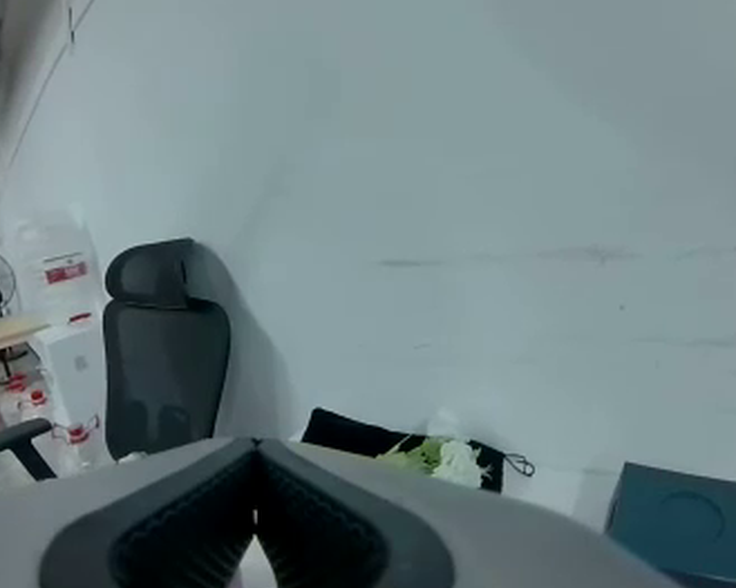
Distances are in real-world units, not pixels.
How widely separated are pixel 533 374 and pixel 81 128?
162.7cm

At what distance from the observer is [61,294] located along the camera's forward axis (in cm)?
100.6

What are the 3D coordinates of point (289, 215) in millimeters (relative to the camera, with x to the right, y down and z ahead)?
(-141, -146, 610)

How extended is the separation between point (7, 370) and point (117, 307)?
3351 millimetres

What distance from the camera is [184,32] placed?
0.61 meters

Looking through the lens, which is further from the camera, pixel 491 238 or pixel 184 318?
pixel 184 318

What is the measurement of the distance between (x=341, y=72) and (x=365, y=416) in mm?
605

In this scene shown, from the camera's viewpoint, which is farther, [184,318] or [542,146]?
[184,318]

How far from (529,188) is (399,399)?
381 millimetres

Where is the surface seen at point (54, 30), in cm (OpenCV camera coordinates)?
(-142.0, -133.1, 91.3)

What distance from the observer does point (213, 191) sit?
2.253ft

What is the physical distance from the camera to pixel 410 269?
0.54 meters

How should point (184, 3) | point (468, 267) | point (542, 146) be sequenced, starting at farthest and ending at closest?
point (184, 3), point (468, 267), point (542, 146)

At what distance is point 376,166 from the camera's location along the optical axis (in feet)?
1.70

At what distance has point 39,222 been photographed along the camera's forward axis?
3.072ft

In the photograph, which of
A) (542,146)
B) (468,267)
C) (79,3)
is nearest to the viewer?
(542,146)

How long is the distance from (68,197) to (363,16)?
60.38 inches

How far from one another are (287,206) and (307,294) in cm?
16.9

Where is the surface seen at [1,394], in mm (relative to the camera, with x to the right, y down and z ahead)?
(-1936, 613, 1128)

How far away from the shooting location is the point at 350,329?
609mm

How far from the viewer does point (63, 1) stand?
0.82 m

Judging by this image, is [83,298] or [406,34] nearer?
[406,34]

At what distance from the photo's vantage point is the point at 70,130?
1009 mm
